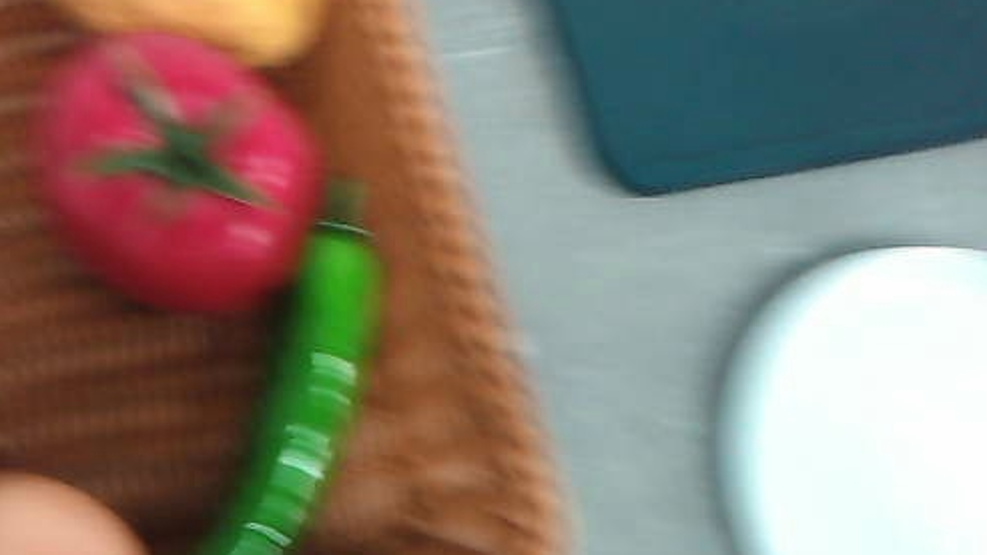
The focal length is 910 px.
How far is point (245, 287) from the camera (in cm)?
28.2
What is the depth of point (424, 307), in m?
0.30
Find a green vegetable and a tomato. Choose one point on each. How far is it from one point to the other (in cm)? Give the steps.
Green vegetable: at (313, 395), depth ~ 28.8 cm
Tomato: at (181, 171), depth ~ 26.0 cm
Difference in the image plane ~ 7.3 cm
Depth difference = 28.8 - 26.0 = 2.8 cm
Distance = sqrt(difference in the image plane**2 + depth difference**2) = sqrt(7.3**2 + 2.8**2) = 7.8 cm
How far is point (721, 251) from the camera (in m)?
0.37
